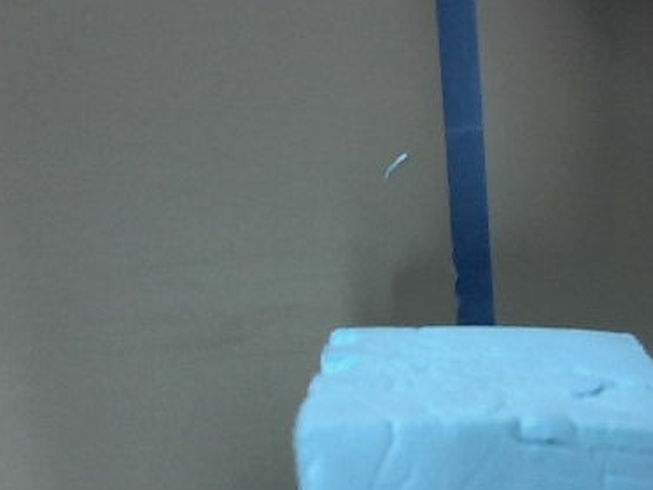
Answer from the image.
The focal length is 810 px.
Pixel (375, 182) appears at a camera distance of 8.3 in.
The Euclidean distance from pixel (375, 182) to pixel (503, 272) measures 1.6 in.
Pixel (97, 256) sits 8.6 in from the camera.
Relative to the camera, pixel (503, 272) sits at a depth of 8.2 in.
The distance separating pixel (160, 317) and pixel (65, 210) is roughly 1.4 in.
